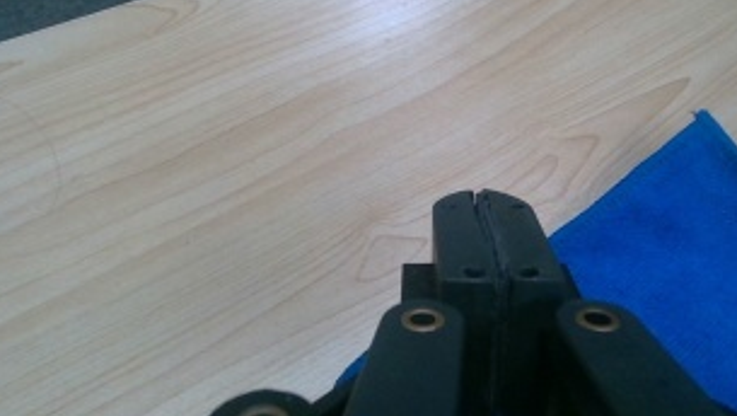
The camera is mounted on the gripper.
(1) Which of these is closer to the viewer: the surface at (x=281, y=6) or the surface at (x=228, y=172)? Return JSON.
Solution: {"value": "surface at (x=228, y=172)"}
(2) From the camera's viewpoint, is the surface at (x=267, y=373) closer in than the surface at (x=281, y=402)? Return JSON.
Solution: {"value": false}
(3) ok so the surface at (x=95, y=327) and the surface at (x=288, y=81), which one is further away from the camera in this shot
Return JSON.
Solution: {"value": "surface at (x=288, y=81)"}
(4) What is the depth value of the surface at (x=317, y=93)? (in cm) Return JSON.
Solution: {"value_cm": 24.4}
